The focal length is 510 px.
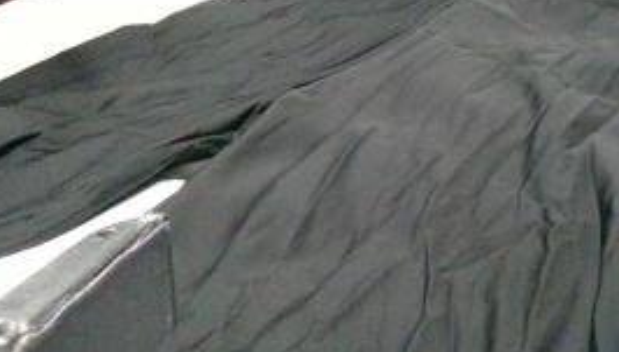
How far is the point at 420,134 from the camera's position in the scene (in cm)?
22.4

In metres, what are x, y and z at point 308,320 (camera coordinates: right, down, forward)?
(0.000, 0.049, 0.173)

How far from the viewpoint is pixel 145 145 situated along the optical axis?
0.28 meters

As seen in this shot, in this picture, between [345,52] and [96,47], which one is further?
[96,47]

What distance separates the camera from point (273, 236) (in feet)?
0.67

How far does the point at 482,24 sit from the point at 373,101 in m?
0.09

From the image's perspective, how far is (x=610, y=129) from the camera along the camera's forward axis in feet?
0.64

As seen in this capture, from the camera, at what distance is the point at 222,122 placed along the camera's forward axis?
270 millimetres

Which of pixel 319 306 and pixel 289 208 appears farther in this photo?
pixel 289 208

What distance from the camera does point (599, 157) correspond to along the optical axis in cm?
18.7

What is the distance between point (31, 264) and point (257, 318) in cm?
12.0

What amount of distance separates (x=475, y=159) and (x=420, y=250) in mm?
50

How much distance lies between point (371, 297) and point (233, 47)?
0.708ft

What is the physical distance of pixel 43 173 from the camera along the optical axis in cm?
28.6

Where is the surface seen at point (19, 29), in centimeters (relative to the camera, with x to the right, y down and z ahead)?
(-24.6, -12.5, 46.8)

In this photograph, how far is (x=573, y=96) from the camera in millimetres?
215

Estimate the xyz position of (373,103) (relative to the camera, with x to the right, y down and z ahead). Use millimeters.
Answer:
(33, -36, 252)

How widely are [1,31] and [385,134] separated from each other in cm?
39.9

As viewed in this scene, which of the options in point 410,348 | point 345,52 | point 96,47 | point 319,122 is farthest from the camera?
point 96,47

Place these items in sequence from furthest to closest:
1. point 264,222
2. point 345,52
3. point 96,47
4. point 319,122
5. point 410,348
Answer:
point 96,47 > point 345,52 > point 319,122 > point 264,222 > point 410,348

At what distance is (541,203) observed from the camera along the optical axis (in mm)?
178

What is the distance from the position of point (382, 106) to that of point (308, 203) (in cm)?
6.9

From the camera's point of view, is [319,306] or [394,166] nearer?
[319,306]
